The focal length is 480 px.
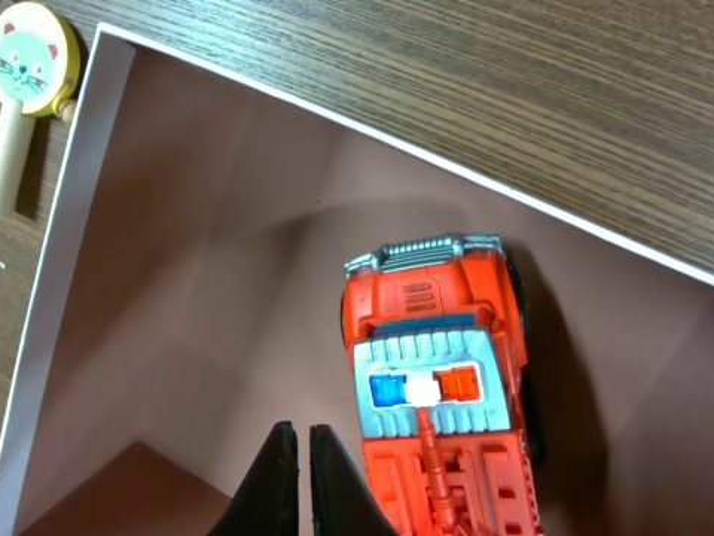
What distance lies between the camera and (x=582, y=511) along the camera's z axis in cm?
20.3

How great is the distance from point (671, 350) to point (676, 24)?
0.112 metres

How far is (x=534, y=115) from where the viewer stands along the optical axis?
7.13 inches

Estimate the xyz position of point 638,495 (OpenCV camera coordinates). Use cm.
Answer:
(10.9, 8.8, 19.7)

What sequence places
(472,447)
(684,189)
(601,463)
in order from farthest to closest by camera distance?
(601,463) → (684,189) → (472,447)

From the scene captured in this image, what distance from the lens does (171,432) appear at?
23.9 centimetres

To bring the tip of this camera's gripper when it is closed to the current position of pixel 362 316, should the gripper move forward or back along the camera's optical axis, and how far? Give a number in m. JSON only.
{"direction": "forward", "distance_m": 0.062}

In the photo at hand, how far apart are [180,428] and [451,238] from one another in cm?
16.7

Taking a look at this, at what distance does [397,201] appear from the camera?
19.6 centimetres

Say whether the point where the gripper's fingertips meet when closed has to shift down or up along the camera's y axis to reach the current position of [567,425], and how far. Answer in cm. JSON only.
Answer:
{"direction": "down", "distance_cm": 2.8}

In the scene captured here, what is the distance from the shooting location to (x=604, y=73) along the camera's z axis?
0.174m

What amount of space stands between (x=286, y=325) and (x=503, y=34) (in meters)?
0.144

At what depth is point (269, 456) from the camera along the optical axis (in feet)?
0.248

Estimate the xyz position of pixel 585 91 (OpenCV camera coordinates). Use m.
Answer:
(0.080, -0.062, 0.176)

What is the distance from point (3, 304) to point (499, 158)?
264mm

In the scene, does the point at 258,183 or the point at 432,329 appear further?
the point at 258,183

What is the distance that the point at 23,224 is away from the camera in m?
0.237

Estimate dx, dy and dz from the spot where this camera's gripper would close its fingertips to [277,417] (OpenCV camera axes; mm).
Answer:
(-29, 36, 131)

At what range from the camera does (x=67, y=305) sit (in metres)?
0.239

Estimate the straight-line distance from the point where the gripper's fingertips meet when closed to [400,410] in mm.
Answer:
47

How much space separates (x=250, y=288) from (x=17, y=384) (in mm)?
159

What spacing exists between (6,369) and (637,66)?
333 mm

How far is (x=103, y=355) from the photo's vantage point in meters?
0.240

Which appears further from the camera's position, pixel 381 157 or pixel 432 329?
pixel 381 157

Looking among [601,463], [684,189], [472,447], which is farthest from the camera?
[601,463]

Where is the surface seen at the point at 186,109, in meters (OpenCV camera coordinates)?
(-0.076, -0.071, 0.208)

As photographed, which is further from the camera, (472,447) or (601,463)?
(601,463)
